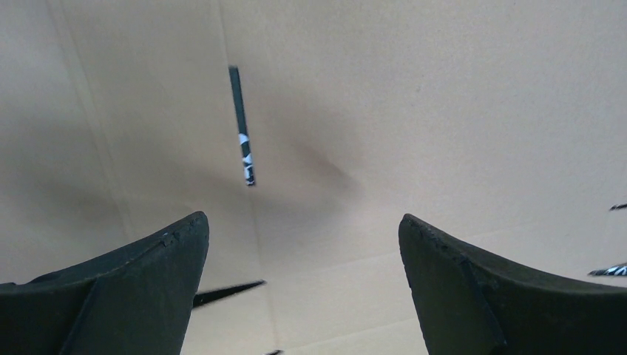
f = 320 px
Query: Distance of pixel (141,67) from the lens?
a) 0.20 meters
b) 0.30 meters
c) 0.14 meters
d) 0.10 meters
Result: c
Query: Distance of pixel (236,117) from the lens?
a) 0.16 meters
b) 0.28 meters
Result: a
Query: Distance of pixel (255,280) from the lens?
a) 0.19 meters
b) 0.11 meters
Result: a
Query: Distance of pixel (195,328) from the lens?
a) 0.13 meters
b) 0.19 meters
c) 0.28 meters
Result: b
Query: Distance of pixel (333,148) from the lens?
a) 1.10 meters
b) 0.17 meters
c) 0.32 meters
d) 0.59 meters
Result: b
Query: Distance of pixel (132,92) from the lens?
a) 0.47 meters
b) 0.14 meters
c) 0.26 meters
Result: b
